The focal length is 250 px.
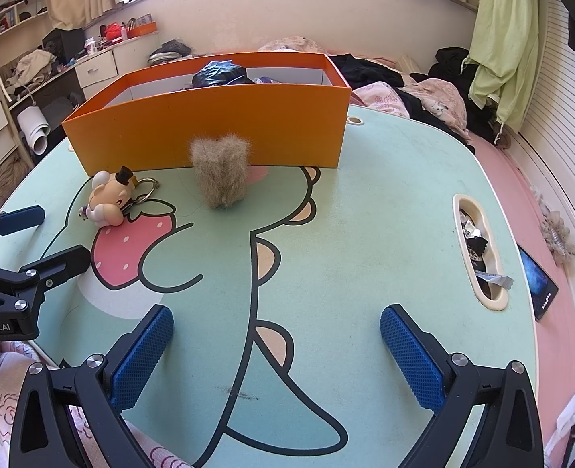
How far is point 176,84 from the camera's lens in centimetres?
22.9

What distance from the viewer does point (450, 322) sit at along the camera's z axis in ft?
0.363

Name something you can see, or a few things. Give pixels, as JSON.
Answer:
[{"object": "phone", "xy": [538, 281]}]

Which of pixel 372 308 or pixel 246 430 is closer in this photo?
pixel 246 430

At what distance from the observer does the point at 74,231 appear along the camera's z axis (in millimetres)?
142

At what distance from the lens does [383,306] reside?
11.8 centimetres

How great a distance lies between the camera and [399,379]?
0.094 metres

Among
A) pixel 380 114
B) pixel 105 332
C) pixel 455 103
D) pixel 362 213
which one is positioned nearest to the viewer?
pixel 105 332

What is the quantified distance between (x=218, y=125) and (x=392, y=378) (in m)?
0.185

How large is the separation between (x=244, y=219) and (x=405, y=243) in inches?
4.02

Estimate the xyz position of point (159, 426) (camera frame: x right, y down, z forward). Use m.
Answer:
(-0.056, 0.086, 0.075)

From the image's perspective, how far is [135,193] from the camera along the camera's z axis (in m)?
0.166

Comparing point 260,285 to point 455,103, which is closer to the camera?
point 260,285

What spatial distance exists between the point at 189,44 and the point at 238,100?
1.475 metres

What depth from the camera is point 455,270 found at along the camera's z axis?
13.2 cm

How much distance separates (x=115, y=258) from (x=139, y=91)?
0.741 ft

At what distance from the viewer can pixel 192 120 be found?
154mm

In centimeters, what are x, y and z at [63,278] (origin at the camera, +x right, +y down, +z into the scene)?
(-13.0, 2.5, 9.8)
